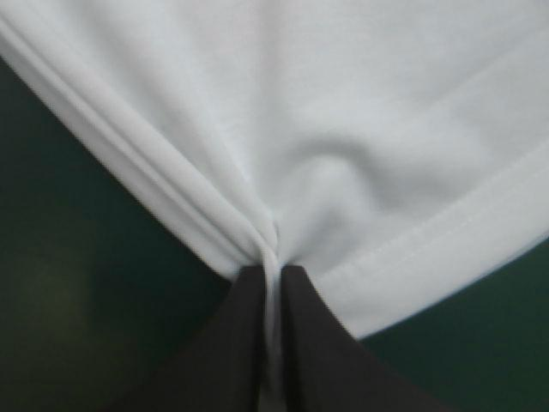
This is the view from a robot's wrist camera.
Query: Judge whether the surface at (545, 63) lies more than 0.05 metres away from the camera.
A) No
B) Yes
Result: B
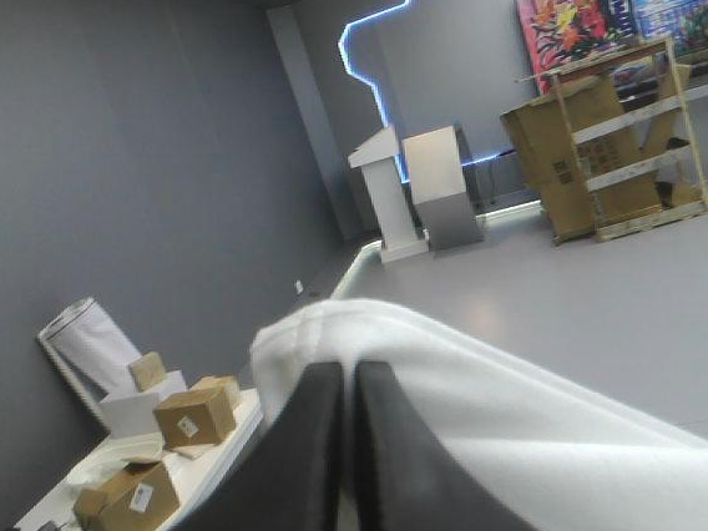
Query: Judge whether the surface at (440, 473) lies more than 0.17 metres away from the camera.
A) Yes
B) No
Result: B
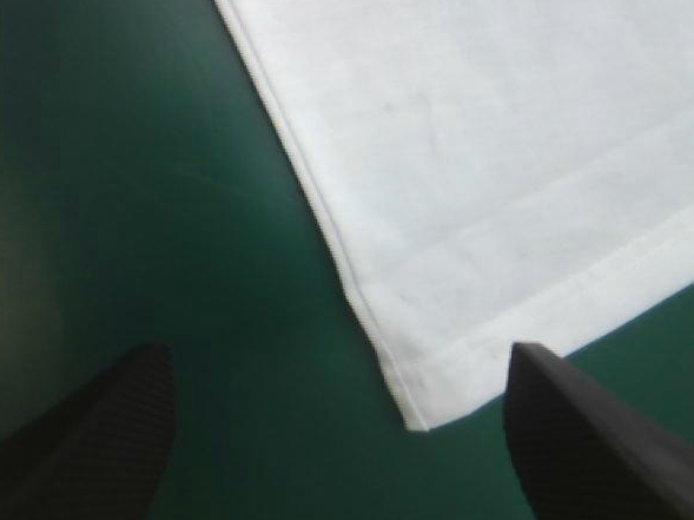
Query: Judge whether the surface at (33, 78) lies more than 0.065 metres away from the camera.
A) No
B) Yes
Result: B
